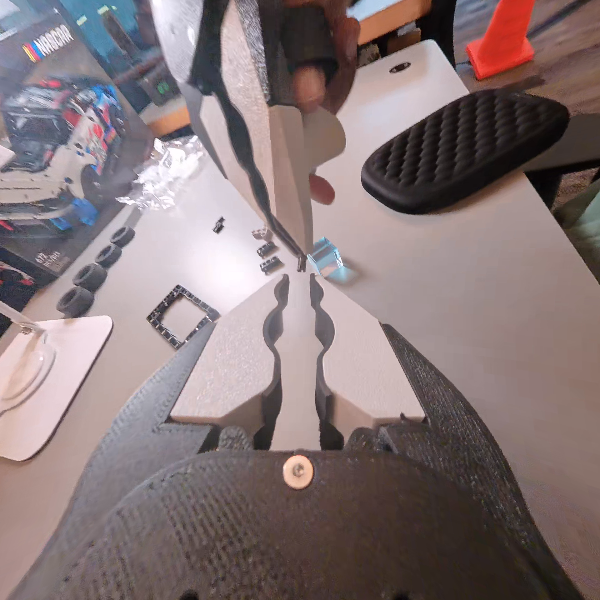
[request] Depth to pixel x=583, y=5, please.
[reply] 161.1 centimetres
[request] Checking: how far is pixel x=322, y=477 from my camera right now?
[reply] 4.9 centimetres
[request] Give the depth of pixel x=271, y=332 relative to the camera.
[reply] 10.0 centimetres
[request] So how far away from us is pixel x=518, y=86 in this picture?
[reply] 141.7 centimetres
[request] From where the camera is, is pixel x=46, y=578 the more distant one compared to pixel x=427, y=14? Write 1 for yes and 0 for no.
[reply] 0
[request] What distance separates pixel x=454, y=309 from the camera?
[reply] 18.7 centimetres
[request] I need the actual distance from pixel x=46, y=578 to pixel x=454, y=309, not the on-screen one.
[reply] 21.8 centimetres
